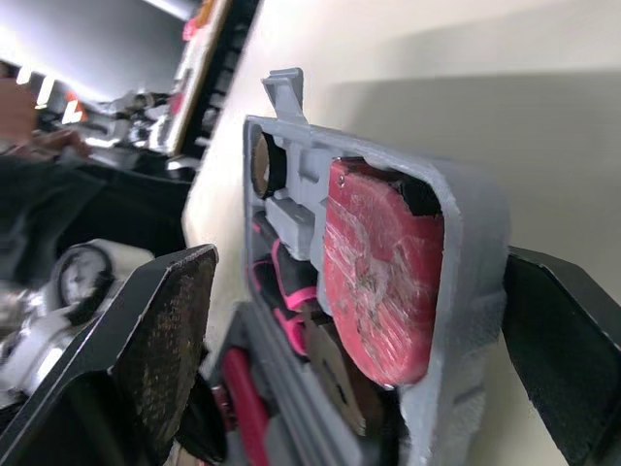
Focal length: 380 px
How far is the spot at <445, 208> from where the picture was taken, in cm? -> approx. 7.1 cm
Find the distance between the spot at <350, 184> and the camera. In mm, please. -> approx. 102 mm
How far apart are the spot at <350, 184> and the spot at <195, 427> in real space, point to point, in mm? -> approx. 200 mm
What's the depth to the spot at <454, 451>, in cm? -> approx. 9.4 cm
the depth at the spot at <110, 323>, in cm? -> approx. 6.1 cm
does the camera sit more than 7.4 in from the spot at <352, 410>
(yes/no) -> no
